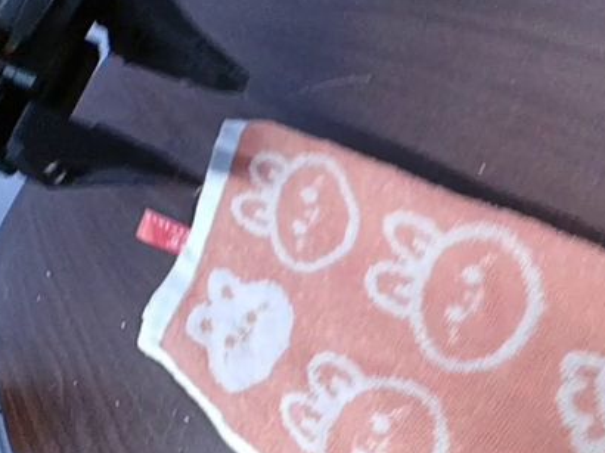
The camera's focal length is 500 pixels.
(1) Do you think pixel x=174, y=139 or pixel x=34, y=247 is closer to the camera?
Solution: Pixel x=174, y=139
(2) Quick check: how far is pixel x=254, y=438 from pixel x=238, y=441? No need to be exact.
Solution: Approx. 10 millimetres
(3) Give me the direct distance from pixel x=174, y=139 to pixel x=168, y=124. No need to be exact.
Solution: Approx. 21 millimetres
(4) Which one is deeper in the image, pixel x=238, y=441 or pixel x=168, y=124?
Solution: Pixel x=168, y=124
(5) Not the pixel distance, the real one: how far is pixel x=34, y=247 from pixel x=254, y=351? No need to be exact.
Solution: Approx. 328 millimetres
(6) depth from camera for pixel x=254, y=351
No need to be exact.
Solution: Approx. 203 millimetres
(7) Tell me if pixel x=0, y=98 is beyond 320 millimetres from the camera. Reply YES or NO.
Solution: NO
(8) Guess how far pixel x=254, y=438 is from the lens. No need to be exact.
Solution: Approx. 186 millimetres
